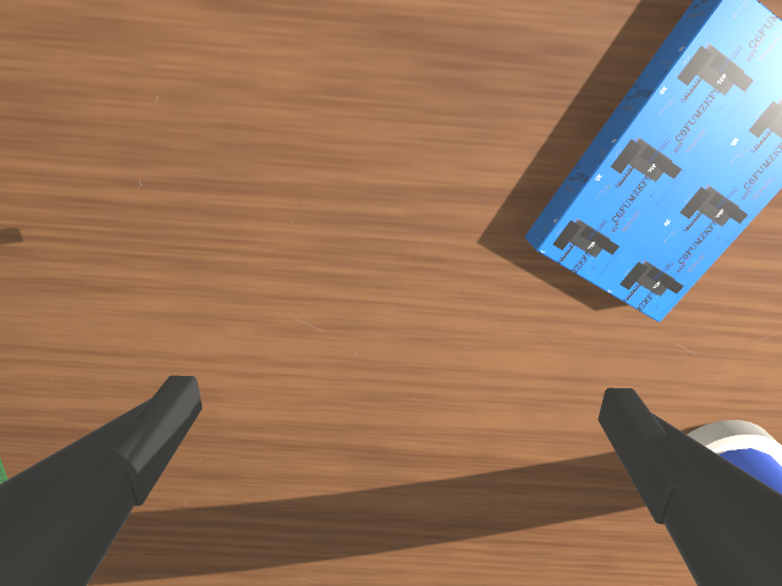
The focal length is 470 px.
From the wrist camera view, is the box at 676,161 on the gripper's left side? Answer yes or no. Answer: no
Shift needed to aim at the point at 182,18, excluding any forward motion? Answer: left by 123mm and up by 88mm
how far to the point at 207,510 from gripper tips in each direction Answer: left by 170mm, down by 288mm and forward by 216mm
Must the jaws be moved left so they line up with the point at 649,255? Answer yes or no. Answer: no
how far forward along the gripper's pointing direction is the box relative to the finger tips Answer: 199mm
